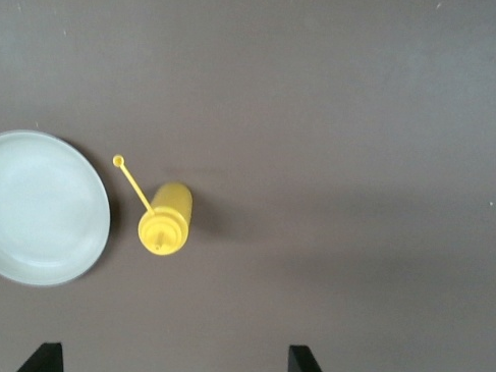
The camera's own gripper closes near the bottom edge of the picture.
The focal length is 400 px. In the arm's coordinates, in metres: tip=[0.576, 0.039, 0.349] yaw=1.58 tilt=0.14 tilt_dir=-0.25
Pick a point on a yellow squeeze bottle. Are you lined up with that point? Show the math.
Yellow squeeze bottle: at (163, 229)
Going straight down, the gripper lands at: (203, 189)
Gap right in the image ~ -0.033 m
Gap up in the image ~ -0.009 m
Image right, in the arm's axes = (cos(yaw), sin(yaw)) = (cos(1.58), sin(1.58)) = (-0.009, 1.000)
Image up, in the arm's axes = (-sin(yaw), cos(yaw)) = (-1.000, -0.009)
Move = gap right * image right + gap up * image up = -0.033 * (-0.009, 1.000) + (-0.009) * (-1.000, -0.009) = (0.009, -0.033) m
Goal = tip + move = (0.576, 0.039) + (0.009, -0.033) = (0.585, 0.006) m
Distance to move = sqrt(0.009**2 + (-0.033)**2) = 0.034 m
Lined up (within 0.02 m)? 0.034 >= 0.02, so no
